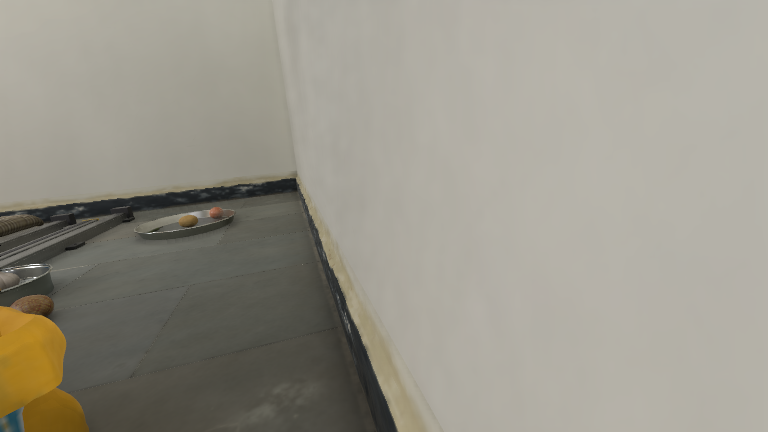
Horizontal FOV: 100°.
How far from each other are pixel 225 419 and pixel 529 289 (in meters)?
0.392

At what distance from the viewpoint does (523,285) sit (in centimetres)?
9.5

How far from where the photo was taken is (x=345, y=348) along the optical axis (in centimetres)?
45.5

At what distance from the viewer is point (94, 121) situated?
160.8 centimetres

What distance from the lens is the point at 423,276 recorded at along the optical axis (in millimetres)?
173

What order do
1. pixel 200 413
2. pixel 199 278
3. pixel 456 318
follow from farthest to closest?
pixel 199 278 > pixel 200 413 > pixel 456 318

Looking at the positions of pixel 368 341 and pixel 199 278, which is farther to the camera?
pixel 199 278

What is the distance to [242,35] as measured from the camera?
171.6cm

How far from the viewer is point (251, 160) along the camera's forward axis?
1.855 metres

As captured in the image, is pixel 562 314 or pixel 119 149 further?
pixel 119 149

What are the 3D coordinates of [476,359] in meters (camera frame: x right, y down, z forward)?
(0.037, 0.058, 0.130)

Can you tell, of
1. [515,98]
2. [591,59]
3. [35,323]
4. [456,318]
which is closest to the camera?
[591,59]

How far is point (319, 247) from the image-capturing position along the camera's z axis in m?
0.747

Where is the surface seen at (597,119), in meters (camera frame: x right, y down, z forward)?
(0.043, -0.019, 0.065)

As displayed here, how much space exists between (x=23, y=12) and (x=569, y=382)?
236.0 cm

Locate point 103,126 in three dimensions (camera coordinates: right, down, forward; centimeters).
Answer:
(-140.7, -44.9, 162.3)

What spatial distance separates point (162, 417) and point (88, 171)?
1.847 meters

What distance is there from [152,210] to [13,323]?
1.757 m

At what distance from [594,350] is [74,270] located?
3.963 feet

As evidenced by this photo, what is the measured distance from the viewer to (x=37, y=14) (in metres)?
1.468

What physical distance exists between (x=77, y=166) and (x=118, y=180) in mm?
178

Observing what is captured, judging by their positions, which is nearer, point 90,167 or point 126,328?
point 126,328

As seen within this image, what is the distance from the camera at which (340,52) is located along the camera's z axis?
287 mm
